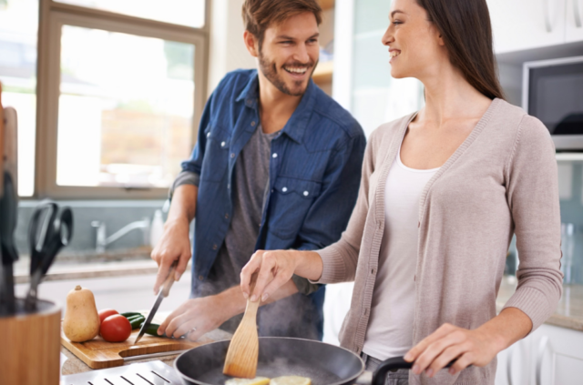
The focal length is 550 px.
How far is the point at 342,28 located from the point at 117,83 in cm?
140

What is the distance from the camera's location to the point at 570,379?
183 centimetres

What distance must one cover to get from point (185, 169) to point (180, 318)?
27.3 inches

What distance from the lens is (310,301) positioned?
155 centimetres

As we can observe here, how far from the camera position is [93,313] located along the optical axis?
1.22 meters

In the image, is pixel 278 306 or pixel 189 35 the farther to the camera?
pixel 189 35

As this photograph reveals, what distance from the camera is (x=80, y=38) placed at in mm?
3160

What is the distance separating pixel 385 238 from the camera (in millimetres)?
1186

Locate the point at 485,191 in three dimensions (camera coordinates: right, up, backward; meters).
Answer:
(0.35, 0.00, -1.01)

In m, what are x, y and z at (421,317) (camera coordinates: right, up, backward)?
(0.25, -0.24, -1.06)

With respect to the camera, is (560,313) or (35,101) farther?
(35,101)

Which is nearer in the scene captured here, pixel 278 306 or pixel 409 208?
pixel 409 208

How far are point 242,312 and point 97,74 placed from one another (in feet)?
7.69

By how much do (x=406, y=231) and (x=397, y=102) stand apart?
5.02 feet

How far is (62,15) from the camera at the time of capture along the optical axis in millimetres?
3062

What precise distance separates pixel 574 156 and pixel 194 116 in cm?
234

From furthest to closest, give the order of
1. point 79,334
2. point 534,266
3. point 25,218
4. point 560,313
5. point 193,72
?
point 193,72 → point 25,218 → point 560,313 → point 79,334 → point 534,266

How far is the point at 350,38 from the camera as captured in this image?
2848mm

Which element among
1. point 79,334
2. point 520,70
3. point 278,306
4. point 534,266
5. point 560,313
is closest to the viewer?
point 534,266

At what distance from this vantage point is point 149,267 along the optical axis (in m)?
2.82

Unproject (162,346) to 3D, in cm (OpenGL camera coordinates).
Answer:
(-28, -33, -119)

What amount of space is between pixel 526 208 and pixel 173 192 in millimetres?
1098

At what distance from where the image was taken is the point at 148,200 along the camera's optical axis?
11.3 ft
